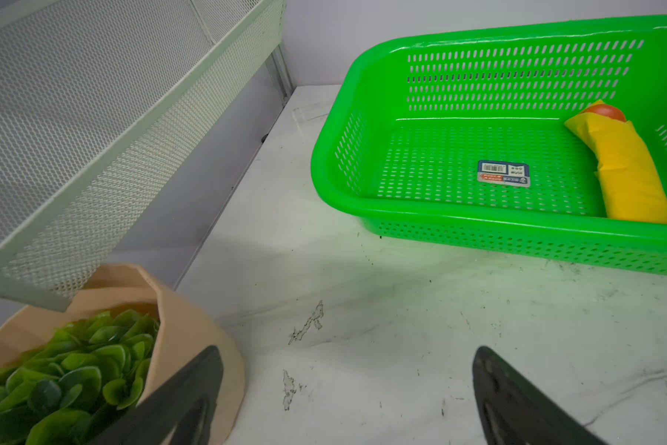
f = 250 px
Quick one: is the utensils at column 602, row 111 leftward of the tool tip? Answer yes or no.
No
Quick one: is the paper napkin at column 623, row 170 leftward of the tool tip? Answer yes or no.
No
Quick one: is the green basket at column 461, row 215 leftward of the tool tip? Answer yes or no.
No
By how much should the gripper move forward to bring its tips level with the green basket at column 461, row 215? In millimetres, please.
97 millimetres in the pointing direction.
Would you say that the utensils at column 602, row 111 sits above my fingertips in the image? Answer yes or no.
Yes.
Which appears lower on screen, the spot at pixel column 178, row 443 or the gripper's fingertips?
In the image, the spot at pixel column 178, row 443 appears lower than the gripper's fingertips.
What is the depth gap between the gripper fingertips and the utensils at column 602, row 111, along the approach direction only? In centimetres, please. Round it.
Around 25 centimetres forward.
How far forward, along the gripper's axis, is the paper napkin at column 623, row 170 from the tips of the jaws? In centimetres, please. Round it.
The paper napkin at column 623, row 170 is 18 centimetres ahead.
